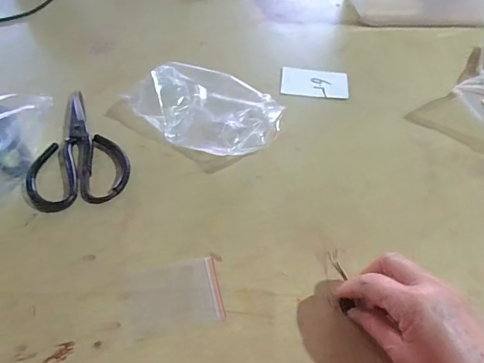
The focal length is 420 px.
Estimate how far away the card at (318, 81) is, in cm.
59.1
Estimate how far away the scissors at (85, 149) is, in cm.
48.3
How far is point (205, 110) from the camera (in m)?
0.482
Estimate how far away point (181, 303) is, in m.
0.363
